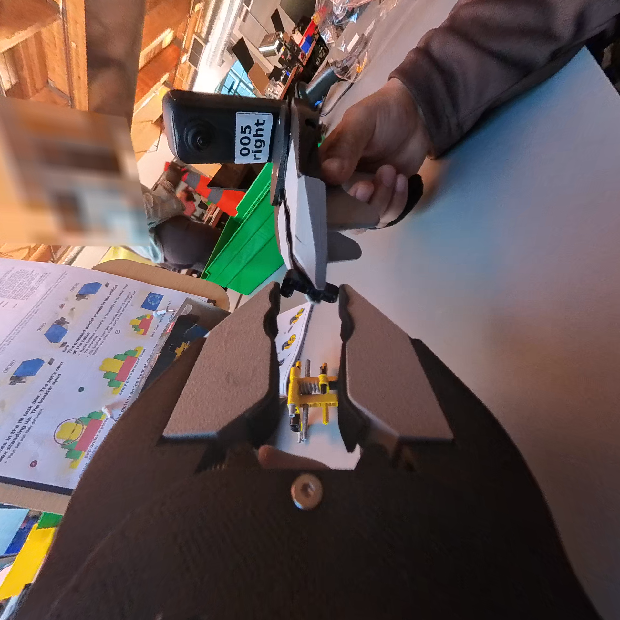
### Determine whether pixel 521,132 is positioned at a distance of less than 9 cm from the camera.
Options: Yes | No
No

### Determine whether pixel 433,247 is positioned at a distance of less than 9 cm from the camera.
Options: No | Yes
No

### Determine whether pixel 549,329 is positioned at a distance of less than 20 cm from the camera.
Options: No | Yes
Yes

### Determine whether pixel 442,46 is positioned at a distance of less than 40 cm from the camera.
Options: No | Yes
Yes

